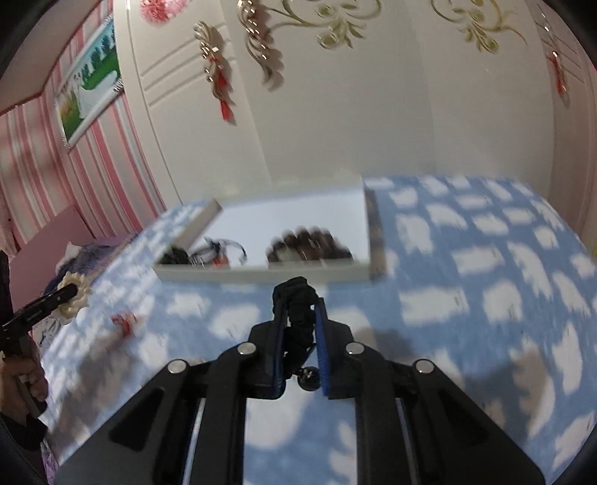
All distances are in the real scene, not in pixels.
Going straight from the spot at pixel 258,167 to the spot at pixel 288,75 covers 0.235 metres.
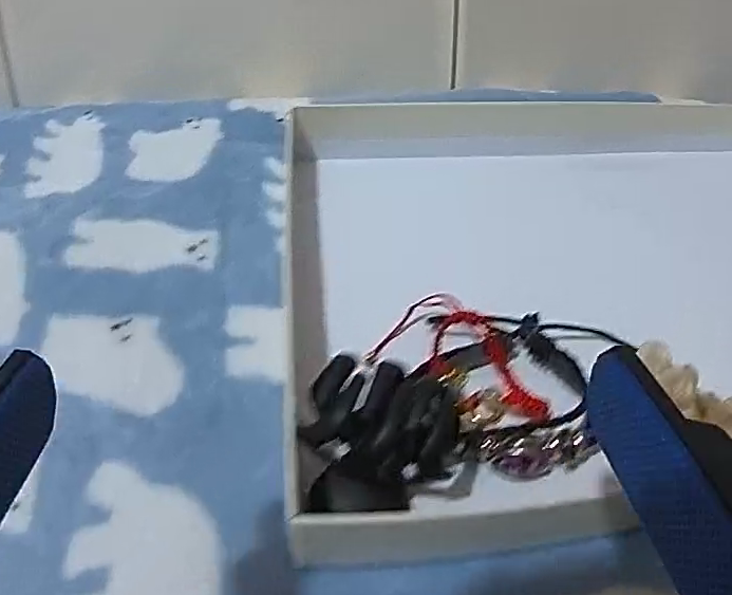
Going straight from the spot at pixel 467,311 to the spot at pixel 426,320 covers 0.023 metres.
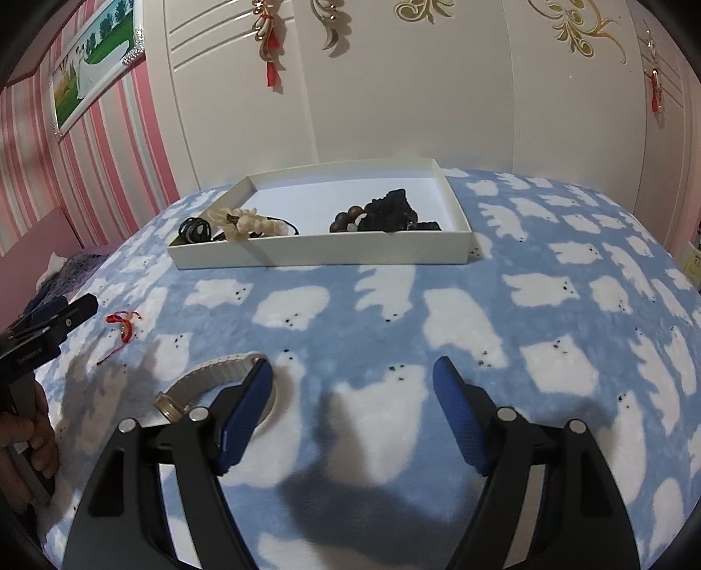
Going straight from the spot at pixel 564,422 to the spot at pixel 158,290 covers 0.386 metres.
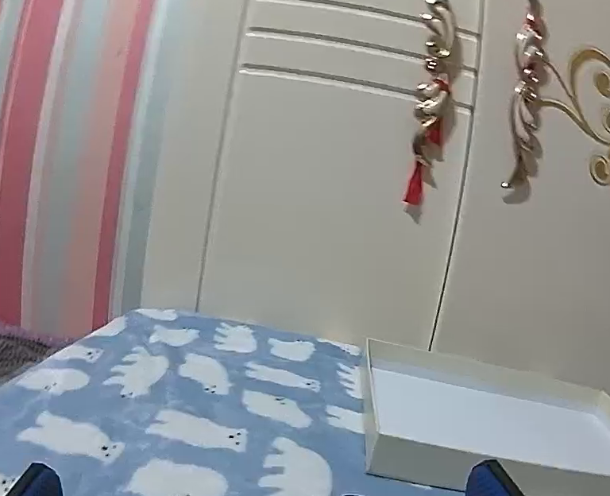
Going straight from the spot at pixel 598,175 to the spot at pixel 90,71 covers 1.222 metres.
